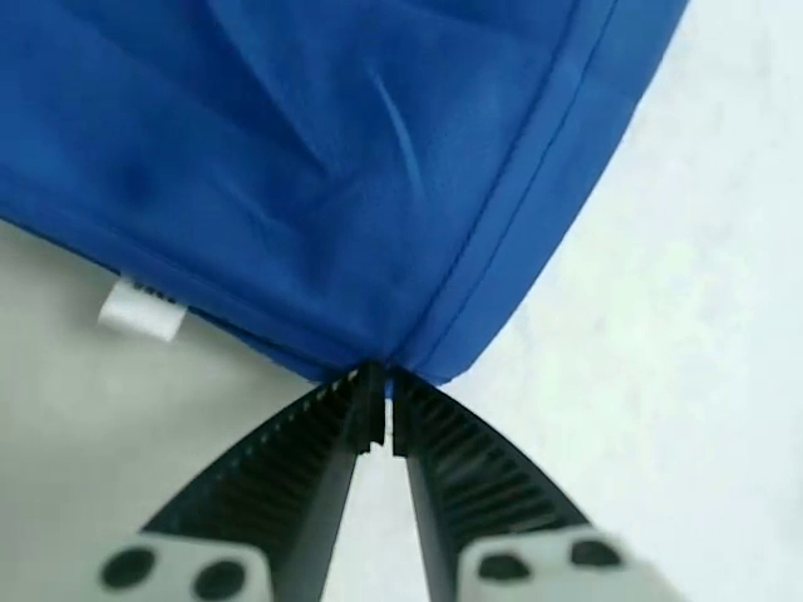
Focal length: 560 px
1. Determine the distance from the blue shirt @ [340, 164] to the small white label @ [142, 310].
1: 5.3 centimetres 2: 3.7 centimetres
1
